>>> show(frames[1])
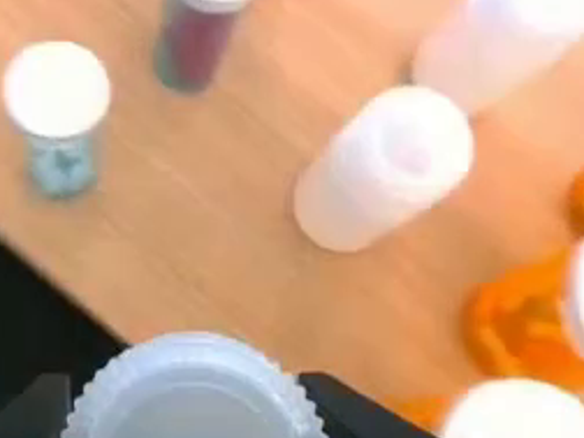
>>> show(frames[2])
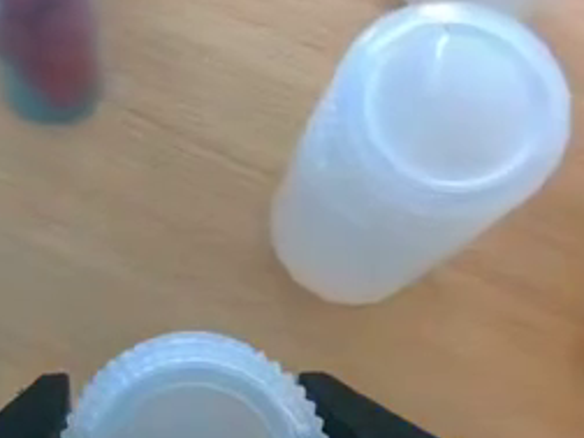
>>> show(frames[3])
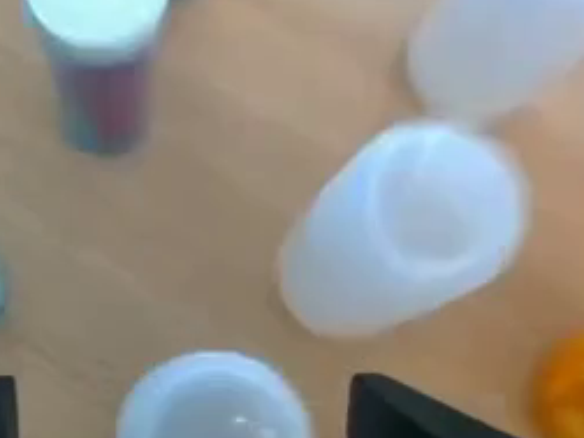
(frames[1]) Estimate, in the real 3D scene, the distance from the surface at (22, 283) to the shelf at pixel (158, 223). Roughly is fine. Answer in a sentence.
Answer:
The direct distance between the surface at (22, 283) and the shelf at pixel (158, 223) works out to 7 cm.
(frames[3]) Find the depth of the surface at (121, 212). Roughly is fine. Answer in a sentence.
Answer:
The distance between the lens and the surface at (121, 212) is 19 cm.
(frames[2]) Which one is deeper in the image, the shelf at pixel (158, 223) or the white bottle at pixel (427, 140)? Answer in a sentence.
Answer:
Of the white bottle at pixel (427, 140) and the shelf at pixel (158, 223), the one farther from the camera is the shelf.
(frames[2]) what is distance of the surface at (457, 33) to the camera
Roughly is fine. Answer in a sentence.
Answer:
The distance from the camera to the surface at (457, 33) comes out to 11 cm.
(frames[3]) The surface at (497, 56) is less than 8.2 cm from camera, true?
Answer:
no
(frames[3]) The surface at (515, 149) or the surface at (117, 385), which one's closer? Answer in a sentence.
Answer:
Comparing the surface at (117, 385) with the surface at (515, 149), the nearer to the camera is the surface at (117, 385).
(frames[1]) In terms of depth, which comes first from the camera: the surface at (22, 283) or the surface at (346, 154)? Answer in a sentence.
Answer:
In the depth comparison of the surface at (22, 283) and the surface at (346, 154), the closer one is the surface at (346, 154).
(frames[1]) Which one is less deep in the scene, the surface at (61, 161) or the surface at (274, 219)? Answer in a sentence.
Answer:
In the depth comparison of the surface at (61, 161) and the surface at (274, 219), the closer one is the surface at (61, 161).
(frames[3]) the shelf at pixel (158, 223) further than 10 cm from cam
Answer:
yes
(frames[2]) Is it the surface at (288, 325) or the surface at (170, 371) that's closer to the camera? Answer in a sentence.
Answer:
In the depth comparison of the surface at (288, 325) and the surface at (170, 371), the closer one is the surface at (170, 371).
